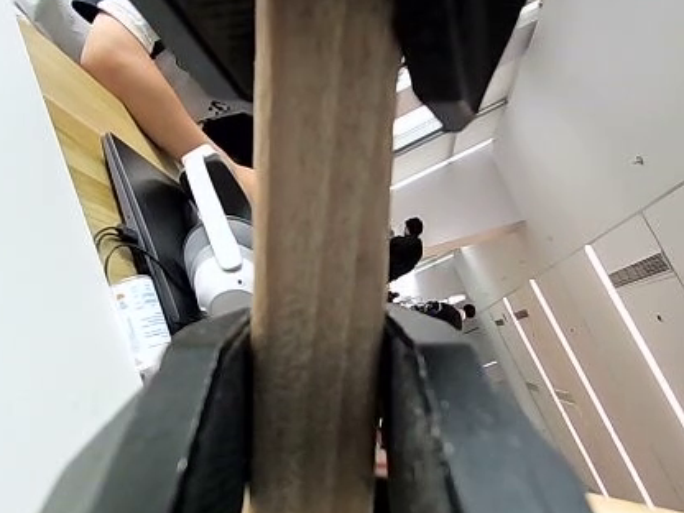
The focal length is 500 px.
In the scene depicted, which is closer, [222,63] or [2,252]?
[222,63]

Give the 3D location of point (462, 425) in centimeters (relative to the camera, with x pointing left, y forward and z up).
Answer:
(-1.5, 6.0, -2.1)

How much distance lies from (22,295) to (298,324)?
0.332 m

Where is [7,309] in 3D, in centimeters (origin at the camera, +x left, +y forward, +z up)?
(21.9, 31.7, -3.5)

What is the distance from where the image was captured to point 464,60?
0.077 m

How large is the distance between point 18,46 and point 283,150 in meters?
0.541

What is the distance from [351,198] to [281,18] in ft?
0.094

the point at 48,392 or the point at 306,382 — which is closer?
the point at 306,382

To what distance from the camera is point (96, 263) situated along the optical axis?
44.1 centimetres

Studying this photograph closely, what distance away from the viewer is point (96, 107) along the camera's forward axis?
24.63 inches

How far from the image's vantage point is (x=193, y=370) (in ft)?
0.231

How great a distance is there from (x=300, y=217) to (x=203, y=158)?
0.604 m

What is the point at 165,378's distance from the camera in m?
0.069

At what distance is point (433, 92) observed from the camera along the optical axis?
0.271ft

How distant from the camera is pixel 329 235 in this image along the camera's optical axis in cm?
8.0

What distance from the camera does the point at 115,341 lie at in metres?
0.414

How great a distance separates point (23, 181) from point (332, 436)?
1.355 feet

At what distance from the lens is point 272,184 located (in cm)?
8.0

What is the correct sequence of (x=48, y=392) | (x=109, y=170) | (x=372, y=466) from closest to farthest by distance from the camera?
(x=372, y=466) < (x=48, y=392) < (x=109, y=170)

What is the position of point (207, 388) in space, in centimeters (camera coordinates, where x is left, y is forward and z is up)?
(1.8, 6.7, -1.8)

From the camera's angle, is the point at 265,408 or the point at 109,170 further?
the point at 109,170

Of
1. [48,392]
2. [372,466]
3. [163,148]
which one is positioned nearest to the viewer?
[372,466]
